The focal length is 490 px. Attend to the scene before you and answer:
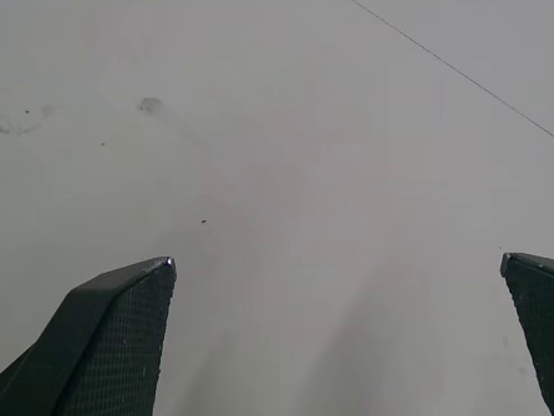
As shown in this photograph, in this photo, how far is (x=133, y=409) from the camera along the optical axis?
7.7 cm

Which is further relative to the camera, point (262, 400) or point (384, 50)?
point (384, 50)

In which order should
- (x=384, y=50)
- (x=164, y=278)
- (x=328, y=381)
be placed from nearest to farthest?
(x=164, y=278), (x=328, y=381), (x=384, y=50)

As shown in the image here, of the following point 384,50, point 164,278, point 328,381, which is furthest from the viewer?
point 384,50

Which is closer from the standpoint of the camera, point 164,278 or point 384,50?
point 164,278

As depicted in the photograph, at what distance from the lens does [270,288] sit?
14.4cm

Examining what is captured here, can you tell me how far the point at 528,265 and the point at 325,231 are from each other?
79 millimetres

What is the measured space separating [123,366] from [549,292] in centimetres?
7.1

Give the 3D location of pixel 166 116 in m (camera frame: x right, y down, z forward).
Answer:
(-0.038, -0.031, 0.171)

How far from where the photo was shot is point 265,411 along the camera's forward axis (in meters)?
0.122

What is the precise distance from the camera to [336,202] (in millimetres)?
172

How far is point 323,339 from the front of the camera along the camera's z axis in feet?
0.459

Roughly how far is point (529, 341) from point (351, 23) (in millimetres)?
197

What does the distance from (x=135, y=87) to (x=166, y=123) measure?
1.9cm

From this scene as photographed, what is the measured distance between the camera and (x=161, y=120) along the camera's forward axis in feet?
0.554

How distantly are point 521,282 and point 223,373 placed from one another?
7.3cm

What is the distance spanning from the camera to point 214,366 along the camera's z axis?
0.123 meters

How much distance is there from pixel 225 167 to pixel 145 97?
0.127 ft

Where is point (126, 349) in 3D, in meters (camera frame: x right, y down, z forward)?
(-0.023, 0.022, 0.076)

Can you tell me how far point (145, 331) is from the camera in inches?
3.32

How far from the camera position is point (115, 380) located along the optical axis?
0.071 m

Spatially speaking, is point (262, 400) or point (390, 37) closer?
point (262, 400)

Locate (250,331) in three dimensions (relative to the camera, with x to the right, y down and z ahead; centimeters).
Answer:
(-0.7, 3.4, 13.3)
